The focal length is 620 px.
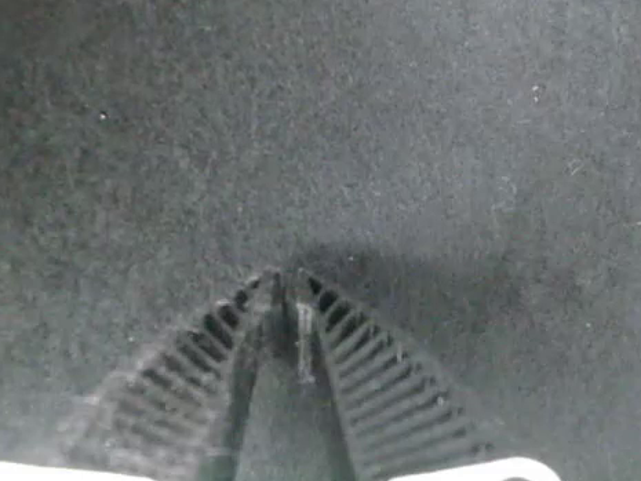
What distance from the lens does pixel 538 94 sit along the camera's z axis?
0.139 meters

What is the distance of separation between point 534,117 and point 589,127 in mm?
13

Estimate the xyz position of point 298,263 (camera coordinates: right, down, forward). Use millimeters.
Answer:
(-5, 5, 136)

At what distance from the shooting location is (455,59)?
136 mm

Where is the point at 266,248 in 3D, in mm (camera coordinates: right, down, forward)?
(-12, 2, 135)

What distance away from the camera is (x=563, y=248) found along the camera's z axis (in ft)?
0.461

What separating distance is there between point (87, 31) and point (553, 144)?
10.4cm

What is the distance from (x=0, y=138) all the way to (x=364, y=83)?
7.7 centimetres

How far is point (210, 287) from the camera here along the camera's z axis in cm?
13.4

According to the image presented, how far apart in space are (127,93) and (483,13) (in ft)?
0.261

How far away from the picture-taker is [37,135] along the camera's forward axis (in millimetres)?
131

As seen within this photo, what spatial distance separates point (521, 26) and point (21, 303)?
124mm

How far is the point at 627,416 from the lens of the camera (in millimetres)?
143

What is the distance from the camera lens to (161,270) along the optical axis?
134 mm

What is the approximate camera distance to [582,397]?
142 mm

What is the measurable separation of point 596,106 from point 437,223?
0.045 meters

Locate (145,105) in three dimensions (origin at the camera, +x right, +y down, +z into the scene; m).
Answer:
(-0.037, -0.029, 0.132)

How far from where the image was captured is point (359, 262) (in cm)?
13.6
